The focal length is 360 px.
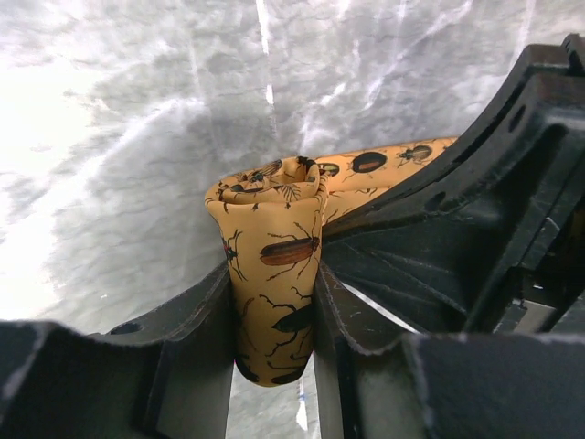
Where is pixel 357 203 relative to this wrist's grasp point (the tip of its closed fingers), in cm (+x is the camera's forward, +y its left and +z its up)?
(5.7, -4.4, 2.8)

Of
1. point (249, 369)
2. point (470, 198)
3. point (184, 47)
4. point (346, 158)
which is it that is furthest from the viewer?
point (346, 158)

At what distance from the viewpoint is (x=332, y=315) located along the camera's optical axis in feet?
0.286

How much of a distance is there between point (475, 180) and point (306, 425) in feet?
0.659

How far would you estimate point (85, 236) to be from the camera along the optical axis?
0.155 metres

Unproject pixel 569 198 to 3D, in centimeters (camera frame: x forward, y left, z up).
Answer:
(8.5, -6.7, 0.6)

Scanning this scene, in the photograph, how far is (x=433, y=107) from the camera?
0.225 meters

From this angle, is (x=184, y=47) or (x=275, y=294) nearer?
(x=275, y=294)

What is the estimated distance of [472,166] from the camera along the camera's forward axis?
10.5cm

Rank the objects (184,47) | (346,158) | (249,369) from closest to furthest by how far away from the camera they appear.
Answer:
(249,369), (184,47), (346,158)

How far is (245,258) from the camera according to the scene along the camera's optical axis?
113mm

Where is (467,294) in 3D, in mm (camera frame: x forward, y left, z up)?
(126, -62, -26)

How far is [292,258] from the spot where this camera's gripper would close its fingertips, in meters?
0.038

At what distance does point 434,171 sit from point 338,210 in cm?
7.7

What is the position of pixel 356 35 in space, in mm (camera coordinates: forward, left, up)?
(192, -36, 101)

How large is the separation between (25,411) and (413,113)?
8.94 inches

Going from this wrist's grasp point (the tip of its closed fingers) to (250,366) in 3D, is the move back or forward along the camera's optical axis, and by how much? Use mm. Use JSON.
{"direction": "back", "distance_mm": 21}

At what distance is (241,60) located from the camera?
16.9cm

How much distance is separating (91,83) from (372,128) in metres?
0.144

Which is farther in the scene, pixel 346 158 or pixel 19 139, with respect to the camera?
pixel 346 158

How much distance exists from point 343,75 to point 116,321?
6.69 inches

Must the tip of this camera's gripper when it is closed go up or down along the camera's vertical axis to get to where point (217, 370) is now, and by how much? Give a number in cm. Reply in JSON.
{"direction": "down", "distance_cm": 2.4}

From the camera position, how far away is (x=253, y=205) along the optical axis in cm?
10.7

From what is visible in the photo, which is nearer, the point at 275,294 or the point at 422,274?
the point at 275,294

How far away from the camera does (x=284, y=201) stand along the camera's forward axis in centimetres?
10.9

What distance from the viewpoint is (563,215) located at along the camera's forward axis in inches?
3.46

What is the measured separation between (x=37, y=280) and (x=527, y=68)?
0.636 feet
